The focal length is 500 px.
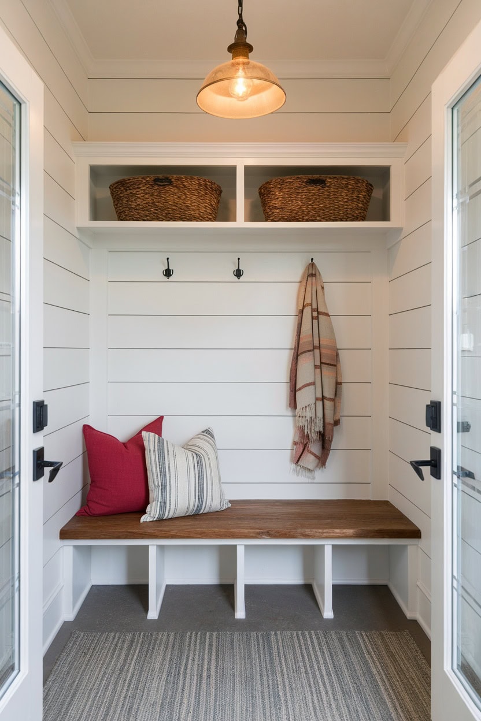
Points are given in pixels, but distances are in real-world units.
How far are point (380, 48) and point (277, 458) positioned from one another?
2.11 metres

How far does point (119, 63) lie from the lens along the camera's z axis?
2535 millimetres

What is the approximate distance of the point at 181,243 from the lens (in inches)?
102

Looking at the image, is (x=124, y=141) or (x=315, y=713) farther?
(x=124, y=141)

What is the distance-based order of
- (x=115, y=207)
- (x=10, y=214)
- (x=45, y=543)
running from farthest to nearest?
(x=115, y=207) → (x=45, y=543) → (x=10, y=214)

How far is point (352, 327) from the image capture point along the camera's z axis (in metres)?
2.64

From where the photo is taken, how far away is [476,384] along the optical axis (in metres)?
1.32

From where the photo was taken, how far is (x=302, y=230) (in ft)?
8.06

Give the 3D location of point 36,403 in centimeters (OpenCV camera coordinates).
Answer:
(-59, 12, 145)

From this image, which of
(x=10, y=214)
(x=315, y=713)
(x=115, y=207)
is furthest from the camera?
(x=115, y=207)

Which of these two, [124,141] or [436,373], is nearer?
[436,373]

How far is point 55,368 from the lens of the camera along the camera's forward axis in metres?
2.11

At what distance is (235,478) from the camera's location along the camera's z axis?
265 centimetres

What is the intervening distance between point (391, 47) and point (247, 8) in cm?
75

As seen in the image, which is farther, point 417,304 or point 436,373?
point 417,304

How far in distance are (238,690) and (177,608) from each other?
2.11 ft

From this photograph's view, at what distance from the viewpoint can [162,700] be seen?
1.75 meters

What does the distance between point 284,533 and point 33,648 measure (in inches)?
44.1

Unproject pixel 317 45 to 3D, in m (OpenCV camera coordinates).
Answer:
(0.37, -1.52, 2.40)

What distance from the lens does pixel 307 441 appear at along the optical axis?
259 cm

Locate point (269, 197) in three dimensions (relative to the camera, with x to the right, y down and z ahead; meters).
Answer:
(0.14, -0.77, 2.37)

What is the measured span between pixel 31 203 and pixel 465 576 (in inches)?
63.6

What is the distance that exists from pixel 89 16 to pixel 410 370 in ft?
6.96
